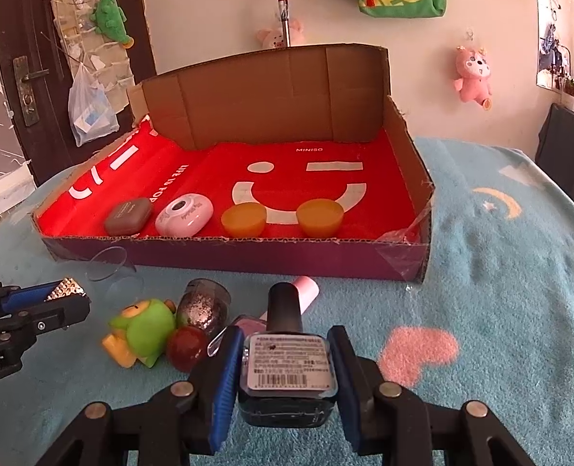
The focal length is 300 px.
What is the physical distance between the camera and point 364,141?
0.381m

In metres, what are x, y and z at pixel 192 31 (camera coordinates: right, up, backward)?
(-0.422, 0.937, -1.078)

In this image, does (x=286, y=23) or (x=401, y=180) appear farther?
(x=286, y=23)

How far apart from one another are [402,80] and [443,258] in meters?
1.090

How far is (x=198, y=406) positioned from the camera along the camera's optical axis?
7.1cm

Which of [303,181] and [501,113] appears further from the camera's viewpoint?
[501,113]

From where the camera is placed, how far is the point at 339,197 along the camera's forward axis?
0.277 metres

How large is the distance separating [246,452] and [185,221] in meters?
0.179

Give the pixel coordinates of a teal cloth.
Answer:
(525,310)

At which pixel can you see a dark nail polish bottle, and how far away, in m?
(287, 366), 0.097 m

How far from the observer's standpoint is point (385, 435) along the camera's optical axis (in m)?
0.061

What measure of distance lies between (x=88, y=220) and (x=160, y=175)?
12.4 centimetres

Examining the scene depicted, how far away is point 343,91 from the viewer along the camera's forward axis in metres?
0.347

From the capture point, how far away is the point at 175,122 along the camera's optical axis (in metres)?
0.413

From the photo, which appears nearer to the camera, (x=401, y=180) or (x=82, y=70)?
(x=401, y=180)

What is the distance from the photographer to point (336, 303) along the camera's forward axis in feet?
0.597

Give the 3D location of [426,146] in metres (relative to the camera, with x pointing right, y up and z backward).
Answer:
(0.204, 0.132, -0.391)

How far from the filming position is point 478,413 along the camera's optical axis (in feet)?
0.191
